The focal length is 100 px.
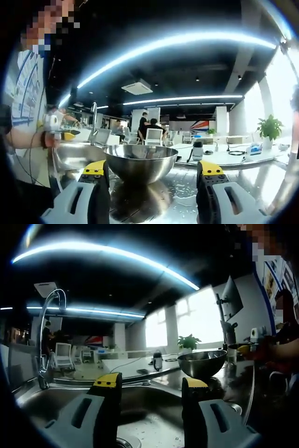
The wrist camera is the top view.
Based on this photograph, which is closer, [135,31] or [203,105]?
[135,31]

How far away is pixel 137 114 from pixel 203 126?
3.660m

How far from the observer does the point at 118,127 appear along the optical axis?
13.825 feet

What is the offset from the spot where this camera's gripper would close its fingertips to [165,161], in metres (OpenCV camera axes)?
(0.010, 0.035, 0.047)

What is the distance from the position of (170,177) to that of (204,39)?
7.668ft

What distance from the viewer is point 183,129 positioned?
5.112 metres

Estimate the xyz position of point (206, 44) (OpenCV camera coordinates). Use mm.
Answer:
(1132, -1543, 1516)

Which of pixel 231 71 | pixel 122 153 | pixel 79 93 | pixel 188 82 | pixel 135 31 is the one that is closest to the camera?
pixel 122 153

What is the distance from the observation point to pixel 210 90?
11.241 ft

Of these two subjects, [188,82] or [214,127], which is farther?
[214,127]

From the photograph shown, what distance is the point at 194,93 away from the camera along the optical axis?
3.816m

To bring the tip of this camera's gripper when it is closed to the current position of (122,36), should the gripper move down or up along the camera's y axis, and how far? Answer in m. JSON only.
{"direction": "up", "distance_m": 1.715}

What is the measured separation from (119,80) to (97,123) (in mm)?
3423

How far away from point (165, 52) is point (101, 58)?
1.725 meters

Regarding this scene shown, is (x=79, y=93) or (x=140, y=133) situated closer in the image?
(x=140, y=133)

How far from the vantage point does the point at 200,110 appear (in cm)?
508.0

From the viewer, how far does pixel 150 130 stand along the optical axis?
2.719 metres

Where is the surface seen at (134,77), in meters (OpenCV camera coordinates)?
(-0.669, -1.243, 3.050)

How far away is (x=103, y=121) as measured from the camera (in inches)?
207.53

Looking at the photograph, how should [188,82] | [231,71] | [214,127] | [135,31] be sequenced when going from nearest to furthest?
[135,31]
[231,71]
[188,82]
[214,127]

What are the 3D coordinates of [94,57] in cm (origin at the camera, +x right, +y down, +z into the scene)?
(-164.7, -157.5, 200.7)

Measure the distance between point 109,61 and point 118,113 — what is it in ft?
12.834

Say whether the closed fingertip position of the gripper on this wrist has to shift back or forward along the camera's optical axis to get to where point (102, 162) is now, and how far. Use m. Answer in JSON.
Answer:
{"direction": "back", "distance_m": 0.040}

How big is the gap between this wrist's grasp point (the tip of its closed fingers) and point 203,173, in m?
0.066

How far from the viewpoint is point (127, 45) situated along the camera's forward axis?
1.790 meters

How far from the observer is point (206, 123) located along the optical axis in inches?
193.04

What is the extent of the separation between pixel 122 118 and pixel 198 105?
13.990ft
